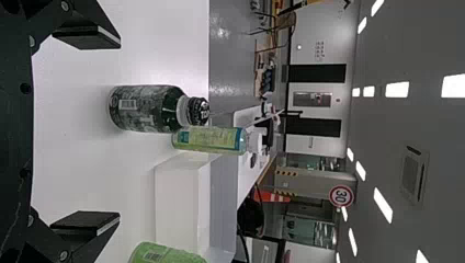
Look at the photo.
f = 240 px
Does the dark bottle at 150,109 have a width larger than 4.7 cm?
yes
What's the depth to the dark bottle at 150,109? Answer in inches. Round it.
12 in
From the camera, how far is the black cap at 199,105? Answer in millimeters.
305 mm
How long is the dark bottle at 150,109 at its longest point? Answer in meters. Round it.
0.14 m
